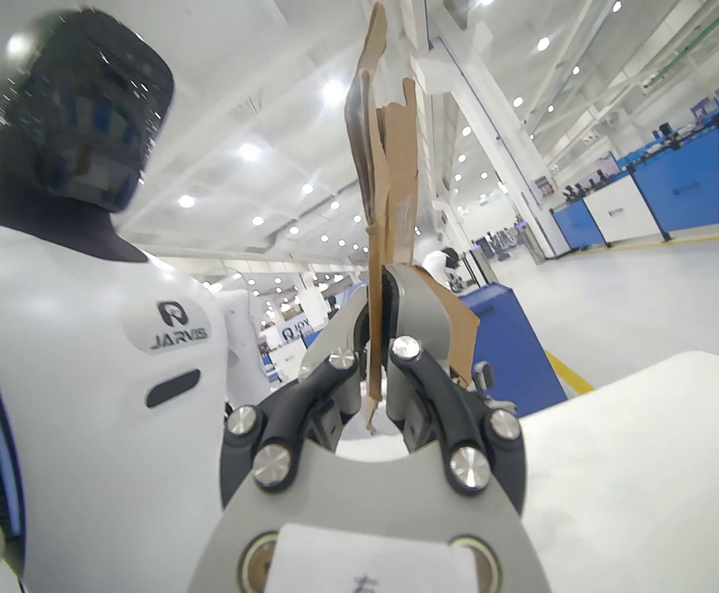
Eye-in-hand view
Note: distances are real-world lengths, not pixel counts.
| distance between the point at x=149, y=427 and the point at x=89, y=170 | 0.29 m |
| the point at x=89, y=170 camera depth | 0.28 m |
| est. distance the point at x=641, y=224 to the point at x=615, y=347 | 3.19 m |
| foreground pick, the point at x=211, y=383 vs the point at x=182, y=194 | the point at x=211, y=383 |
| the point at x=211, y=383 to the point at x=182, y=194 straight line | 5.32 m |
